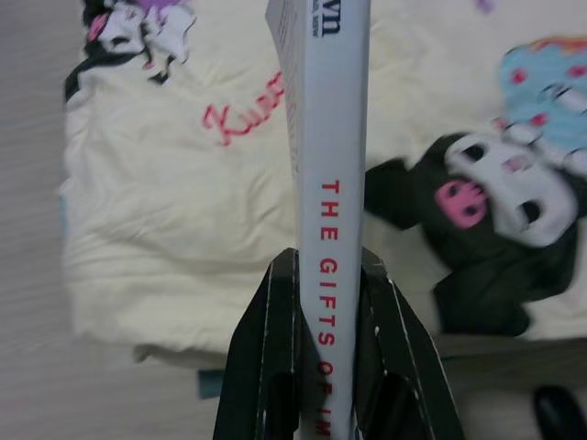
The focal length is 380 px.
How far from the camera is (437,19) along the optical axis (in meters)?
0.37

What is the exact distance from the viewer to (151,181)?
0.34 m

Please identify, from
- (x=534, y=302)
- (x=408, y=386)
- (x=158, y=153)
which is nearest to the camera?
(x=408, y=386)

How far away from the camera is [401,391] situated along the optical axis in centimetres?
6.4

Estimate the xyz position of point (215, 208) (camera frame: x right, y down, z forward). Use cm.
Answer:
(-7.0, -1.7, 31.8)

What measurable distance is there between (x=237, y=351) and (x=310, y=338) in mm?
16

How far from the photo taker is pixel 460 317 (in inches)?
11.45

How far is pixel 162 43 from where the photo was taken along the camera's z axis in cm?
39.4

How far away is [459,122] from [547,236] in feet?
0.38

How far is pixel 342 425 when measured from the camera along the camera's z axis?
8.0cm

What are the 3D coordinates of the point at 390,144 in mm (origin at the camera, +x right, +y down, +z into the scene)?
(80, -74, 328)

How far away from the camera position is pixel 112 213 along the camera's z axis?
0.34m

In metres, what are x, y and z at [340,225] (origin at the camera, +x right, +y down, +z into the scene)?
(0.008, -0.001, 0.072)

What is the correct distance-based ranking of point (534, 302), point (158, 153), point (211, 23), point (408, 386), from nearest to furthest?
point (408, 386), point (534, 302), point (158, 153), point (211, 23)

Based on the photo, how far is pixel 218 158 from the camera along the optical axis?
1.102 ft

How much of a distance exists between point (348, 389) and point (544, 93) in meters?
0.35

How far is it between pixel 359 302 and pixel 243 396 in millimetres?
31

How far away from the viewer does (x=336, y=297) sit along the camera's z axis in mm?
74

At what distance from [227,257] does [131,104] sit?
192mm

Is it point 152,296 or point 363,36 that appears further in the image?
point 152,296

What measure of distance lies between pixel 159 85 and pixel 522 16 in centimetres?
36.6

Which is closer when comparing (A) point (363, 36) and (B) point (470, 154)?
(A) point (363, 36)
